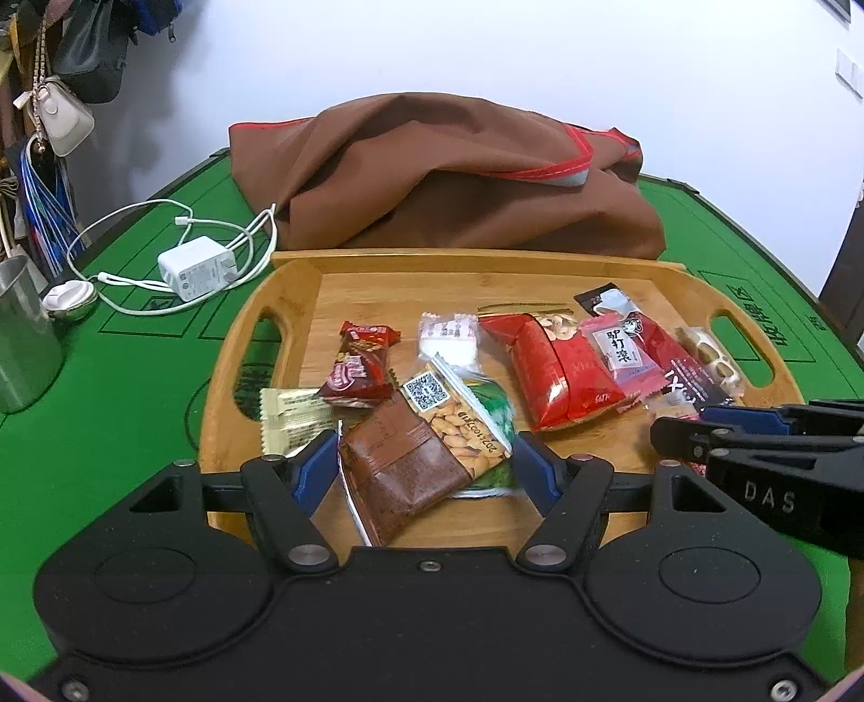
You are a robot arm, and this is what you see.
Q: farther from camera: the wooden tray or the brown foil-wrapped snack at (397, 464)?
A: the wooden tray
Q: Determine the physical width of the brown foil-wrapped snack at (397, 464). (Unit: cm)
A: around 4.2 cm
Q: Find the depth of the white charger at (199, 267). (Unit: cm)
A: around 28.4 cm
